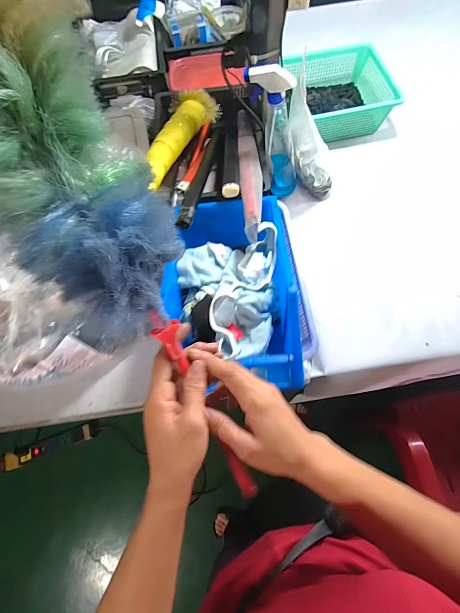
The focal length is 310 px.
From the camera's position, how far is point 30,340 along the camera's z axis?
498 mm

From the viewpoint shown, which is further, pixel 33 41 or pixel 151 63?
pixel 151 63

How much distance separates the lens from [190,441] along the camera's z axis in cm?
25.7

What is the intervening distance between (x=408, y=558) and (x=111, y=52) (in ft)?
4.031

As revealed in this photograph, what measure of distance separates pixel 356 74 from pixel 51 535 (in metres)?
1.974

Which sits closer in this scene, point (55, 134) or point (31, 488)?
point (55, 134)

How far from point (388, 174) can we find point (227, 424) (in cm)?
81.1

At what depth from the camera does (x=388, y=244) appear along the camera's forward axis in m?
0.829

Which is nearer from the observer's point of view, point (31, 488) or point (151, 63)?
point (151, 63)

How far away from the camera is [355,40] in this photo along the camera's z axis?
1170 millimetres

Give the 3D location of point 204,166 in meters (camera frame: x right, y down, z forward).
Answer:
(-0.058, -0.319, 0.709)

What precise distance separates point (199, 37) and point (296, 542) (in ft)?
3.768

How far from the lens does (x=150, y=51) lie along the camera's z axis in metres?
0.860

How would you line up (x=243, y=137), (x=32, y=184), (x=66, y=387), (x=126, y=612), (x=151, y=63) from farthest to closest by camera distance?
(x=151, y=63) > (x=243, y=137) > (x=66, y=387) > (x=126, y=612) > (x=32, y=184)

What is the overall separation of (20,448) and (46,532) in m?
0.373

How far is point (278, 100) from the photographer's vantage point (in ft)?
1.896

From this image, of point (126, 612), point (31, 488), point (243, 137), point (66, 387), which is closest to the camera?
point (126, 612)

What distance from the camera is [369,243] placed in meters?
0.848

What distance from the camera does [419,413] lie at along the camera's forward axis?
924 millimetres

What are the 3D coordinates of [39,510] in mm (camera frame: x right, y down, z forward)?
(-792, 847, 1287)

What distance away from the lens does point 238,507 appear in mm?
1157

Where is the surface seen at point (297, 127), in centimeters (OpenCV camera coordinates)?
(15.1, -39.8, 68.9)

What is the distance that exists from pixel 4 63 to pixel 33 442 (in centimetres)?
142.8
